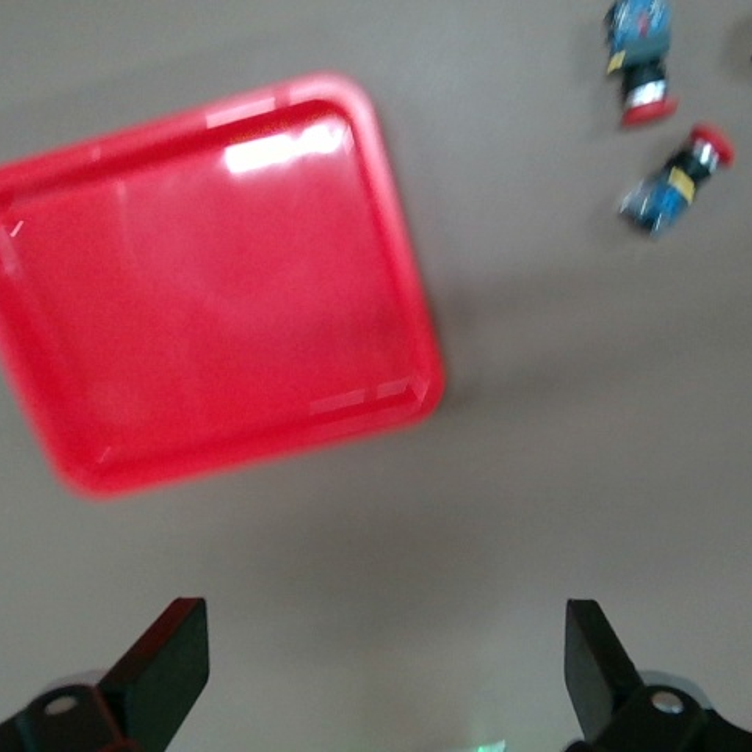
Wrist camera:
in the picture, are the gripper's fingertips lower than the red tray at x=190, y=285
Yes.
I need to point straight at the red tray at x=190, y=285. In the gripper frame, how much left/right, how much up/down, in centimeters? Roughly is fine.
Go 18 centimeters to the left and 11 centimeters up.
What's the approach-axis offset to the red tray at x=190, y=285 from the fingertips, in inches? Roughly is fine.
13 inches along the approach axis.
